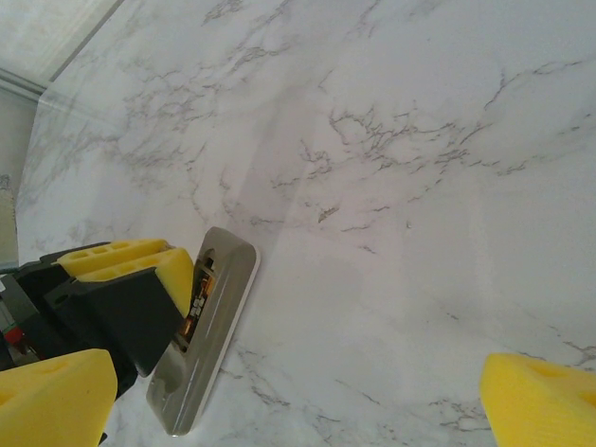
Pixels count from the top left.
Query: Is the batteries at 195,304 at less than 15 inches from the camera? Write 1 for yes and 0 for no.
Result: 1
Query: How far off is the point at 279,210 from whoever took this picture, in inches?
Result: 9.3 inches.
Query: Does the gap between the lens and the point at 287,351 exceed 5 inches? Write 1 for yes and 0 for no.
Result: 1
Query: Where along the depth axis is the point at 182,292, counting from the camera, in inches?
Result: 8.0 inches.
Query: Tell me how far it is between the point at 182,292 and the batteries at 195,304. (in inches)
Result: 1.1 inches.
